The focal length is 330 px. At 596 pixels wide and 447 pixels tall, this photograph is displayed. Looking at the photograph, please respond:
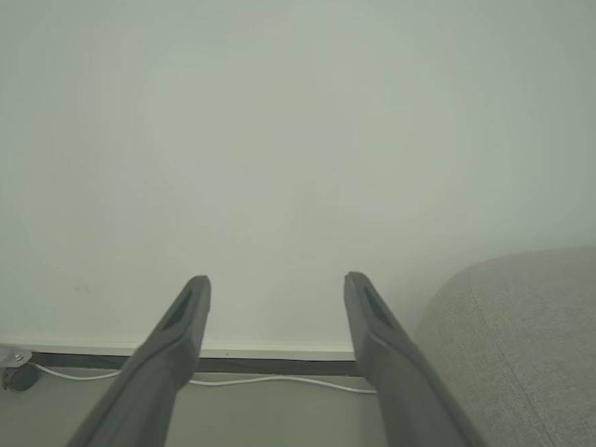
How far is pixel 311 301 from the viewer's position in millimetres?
564

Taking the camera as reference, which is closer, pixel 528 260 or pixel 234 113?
pixel 528 260

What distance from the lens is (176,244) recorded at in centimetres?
53.0

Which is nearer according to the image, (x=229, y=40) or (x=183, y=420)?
(x=229, y=40)

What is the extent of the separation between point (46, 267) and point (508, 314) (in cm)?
70.4

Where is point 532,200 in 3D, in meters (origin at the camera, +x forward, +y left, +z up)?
(0.456, -0.303, 0.029)

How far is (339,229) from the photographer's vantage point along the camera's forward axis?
0.497 metres

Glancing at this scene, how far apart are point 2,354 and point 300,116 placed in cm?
79.7

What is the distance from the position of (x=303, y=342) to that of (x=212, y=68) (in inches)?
18.44

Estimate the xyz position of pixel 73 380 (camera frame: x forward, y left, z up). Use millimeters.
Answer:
(651, 483, -337)

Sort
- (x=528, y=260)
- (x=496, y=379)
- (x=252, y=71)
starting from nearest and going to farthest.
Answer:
(x=496, y=379) < (x=528, y=260) < (x=252, y=71)

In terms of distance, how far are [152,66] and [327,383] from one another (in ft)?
1.903

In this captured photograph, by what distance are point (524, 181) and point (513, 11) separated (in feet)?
0.632

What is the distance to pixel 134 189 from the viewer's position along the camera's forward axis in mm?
491

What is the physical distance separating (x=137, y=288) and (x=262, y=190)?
31.3cm

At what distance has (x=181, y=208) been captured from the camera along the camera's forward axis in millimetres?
500

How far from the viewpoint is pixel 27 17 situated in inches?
15.64

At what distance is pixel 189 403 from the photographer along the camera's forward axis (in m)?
0.586

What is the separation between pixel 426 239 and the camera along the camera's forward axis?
49.4 cm

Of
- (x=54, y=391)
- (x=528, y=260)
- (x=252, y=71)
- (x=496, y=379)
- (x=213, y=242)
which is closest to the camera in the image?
(x=496, y=379)

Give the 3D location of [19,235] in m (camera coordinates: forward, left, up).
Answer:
(0.546, 0.490, -0.020)

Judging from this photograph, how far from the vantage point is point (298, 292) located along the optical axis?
55.7 cm

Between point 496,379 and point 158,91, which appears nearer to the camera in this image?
point 496,379
